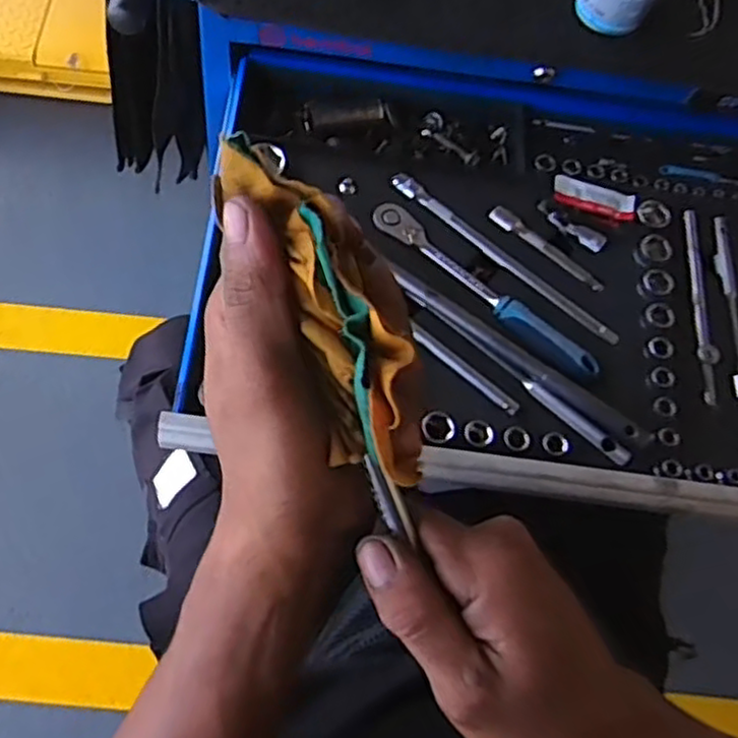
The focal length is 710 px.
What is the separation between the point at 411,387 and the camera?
61.2 centimetres

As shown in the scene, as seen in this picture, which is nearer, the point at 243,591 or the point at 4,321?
the point at 243,591

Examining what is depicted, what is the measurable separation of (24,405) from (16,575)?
12.95 inches

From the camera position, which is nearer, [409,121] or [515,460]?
[515,460]

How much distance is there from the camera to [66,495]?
135.1cm

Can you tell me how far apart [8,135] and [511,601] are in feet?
5.440

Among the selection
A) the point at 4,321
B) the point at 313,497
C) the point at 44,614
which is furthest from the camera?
the point at 4,321

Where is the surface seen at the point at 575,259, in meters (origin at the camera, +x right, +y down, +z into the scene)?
(0.192, -0.107, 0.693)

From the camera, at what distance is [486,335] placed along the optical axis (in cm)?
64.6

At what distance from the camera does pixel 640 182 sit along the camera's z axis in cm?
72.7

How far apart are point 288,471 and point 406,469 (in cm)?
4.3

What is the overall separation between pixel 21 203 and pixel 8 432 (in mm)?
546

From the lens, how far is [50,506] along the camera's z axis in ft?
4.455

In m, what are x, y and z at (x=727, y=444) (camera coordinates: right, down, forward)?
(0.302, 0.060, 0.657)

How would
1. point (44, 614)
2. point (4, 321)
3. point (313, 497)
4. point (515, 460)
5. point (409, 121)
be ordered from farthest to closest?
point (4, 321) > point (44, 614) > point (409, 121) > point (515, 460) > point (313, 497)

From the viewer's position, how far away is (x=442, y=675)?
292 millimetres

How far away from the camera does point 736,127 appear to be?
2.460 ft

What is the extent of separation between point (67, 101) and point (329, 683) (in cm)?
151.9

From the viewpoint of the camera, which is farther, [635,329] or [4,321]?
[4,321]

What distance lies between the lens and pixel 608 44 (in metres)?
0.694

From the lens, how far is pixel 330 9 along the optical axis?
65.3cm

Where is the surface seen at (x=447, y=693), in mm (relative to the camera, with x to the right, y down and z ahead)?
(28, 123, 292)

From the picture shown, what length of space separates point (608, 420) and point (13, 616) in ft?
3.737
